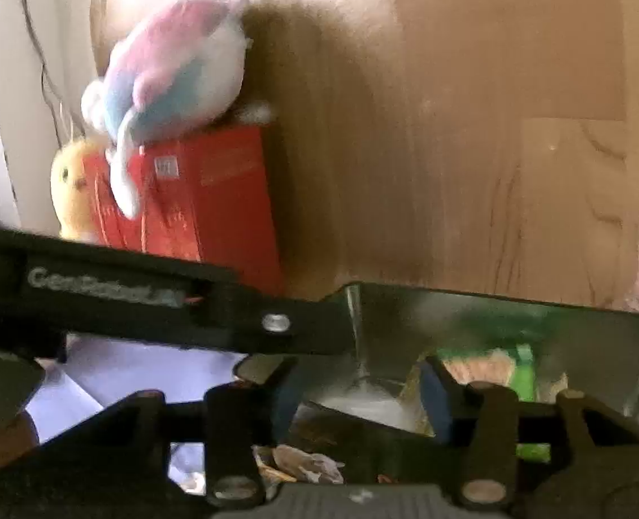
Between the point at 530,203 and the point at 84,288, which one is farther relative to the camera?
the point at 530,203

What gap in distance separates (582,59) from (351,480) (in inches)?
12.17

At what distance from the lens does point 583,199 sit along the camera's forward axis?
0.28 metres

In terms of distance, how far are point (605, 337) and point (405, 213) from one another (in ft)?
0.71

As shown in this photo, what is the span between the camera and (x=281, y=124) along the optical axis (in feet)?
1.34

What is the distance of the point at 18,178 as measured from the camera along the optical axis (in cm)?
57.8

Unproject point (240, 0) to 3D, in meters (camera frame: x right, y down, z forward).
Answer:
(-0.077, -0.237, 0.333)

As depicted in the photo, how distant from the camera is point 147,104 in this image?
1.003 ft

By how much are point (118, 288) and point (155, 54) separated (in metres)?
0.30

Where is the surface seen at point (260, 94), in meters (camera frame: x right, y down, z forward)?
(-0.063, -0.170, 0.410)

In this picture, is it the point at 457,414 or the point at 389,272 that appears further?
the point at 389,272

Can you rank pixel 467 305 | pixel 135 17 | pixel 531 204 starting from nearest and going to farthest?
1. pixel 467 305
2. pixel 531 204
3. pixel 135 17

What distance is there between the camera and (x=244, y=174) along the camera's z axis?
0.38 metres

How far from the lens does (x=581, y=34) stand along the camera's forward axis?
22.9cm

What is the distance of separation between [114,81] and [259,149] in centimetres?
15.4

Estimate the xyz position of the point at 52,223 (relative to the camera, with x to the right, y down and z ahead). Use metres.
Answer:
(-0.480, -0.065, 0.645)

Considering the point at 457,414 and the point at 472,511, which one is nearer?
the point at 472,511

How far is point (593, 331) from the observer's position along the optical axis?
0.653 ft

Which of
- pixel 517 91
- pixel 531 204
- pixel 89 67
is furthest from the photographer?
pixel 89 67

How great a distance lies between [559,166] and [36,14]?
824mm

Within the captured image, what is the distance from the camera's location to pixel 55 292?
0.07 m

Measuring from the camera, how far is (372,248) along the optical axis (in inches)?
16.01

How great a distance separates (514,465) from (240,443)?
48mm
